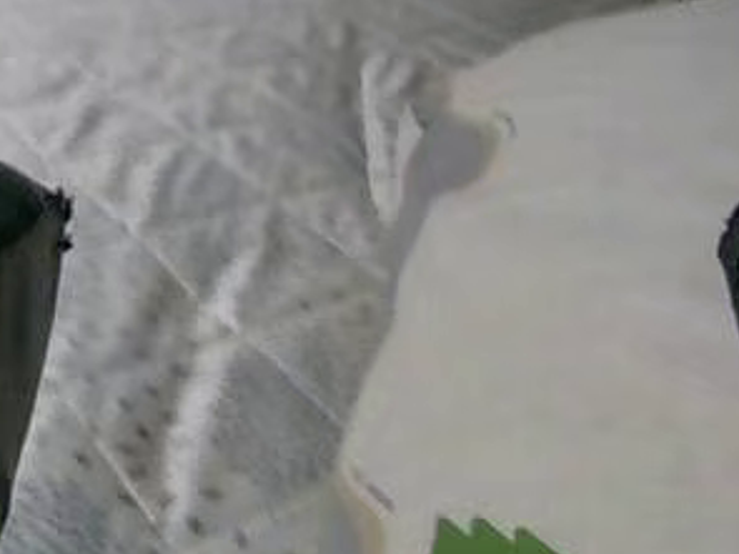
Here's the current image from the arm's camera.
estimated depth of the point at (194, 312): 50.4 cm.
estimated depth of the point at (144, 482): 40.5 cm.
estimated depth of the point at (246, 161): 64.8 cm.
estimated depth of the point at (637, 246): 30.1 cm.
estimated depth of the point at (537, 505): 24.4 cm.
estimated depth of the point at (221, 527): 39.4 cm.
